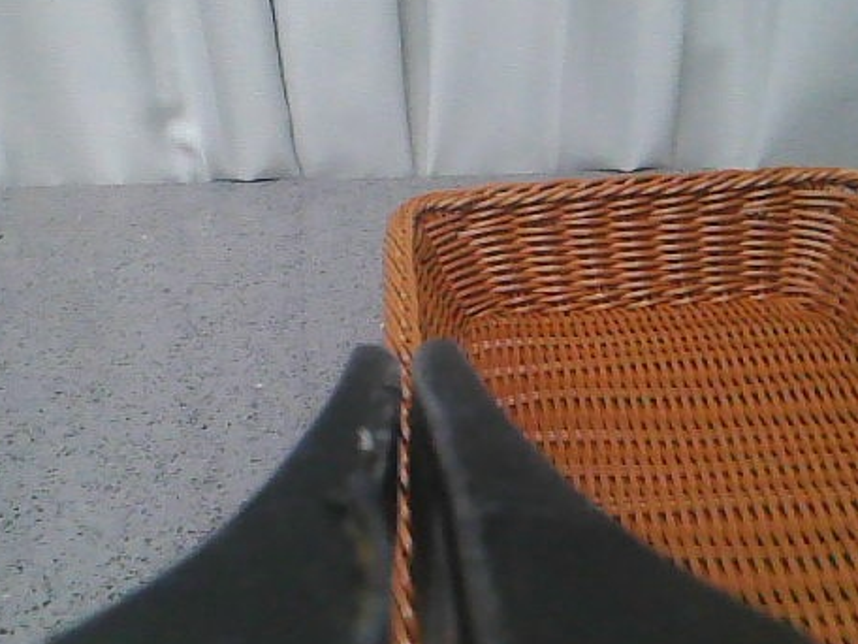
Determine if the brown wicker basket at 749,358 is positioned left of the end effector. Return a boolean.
False
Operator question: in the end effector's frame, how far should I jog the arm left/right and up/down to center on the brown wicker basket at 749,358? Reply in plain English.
The alignment correction needed for the brown wicker basket at 749,358 in the gripper's own frame is 0.160 metres to the right and 0.143 metres down.
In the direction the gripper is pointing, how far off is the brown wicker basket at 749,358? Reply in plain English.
For the fingertips to be even with the brown wicker basket at 749,358, the arm must advance 0.262 metres.
